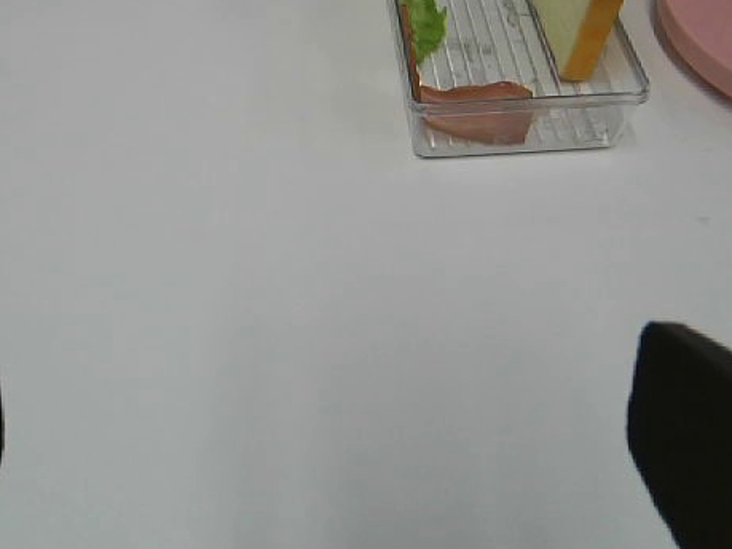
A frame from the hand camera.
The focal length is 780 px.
What is the remaining forward travel for the fingers to reach the lettuce?
(A) 0.091 meters
(B) 0.429 meters
(C) 0.042 meters
(D) 0.198 meters
B
I need to line up with the lettuce. How far sideways?
(A) 0.084 meters to the left
(B) 0.084 meters to the right
B
